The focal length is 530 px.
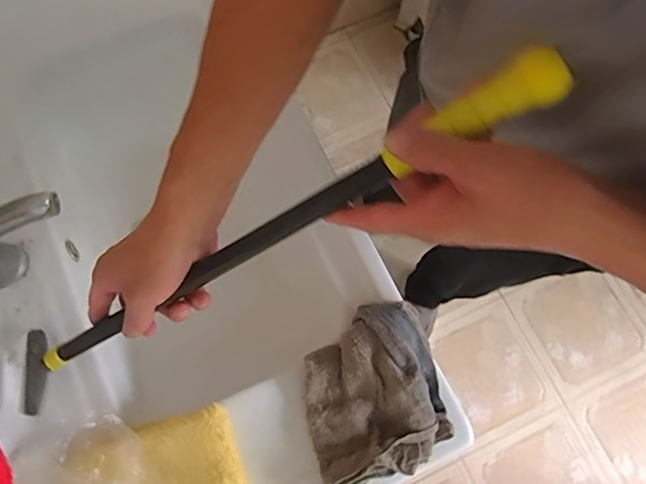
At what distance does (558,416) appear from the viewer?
4.557ft

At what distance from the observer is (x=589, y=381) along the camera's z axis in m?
1.408

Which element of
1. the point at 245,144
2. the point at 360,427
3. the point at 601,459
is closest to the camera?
the point at 245,144

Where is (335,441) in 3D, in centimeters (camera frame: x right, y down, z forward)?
(1.1, 20.4, 55.0)

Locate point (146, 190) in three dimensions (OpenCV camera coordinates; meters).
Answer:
(-0.255, -0.075, 0.743)

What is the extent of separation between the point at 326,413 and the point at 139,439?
190mm

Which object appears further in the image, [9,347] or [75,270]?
[75,270]

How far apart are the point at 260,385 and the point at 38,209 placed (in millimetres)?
293

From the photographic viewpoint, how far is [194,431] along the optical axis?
0.531 meters

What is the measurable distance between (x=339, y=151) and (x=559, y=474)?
3.349 feet

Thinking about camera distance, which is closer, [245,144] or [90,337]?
[245,144]

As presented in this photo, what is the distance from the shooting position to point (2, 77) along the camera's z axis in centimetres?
63.5

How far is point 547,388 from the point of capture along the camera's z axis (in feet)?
4.556

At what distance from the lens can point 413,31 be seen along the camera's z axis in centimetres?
161.1

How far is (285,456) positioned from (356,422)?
8.4 centimetres

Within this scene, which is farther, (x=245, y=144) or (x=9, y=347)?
(x=9, y=347)

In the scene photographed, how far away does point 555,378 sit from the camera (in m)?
1.402

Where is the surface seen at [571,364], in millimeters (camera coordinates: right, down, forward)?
(633, 313, 1404)

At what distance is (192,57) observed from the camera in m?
0.725

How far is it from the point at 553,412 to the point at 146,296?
1.278 metres

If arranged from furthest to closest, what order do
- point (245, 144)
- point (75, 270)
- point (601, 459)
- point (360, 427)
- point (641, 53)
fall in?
point (601, 459) > point (75, 270) > point (360, 427) > point (245, 144) > point (641, 53)

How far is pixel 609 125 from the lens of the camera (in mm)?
319

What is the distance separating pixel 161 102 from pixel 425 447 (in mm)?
553
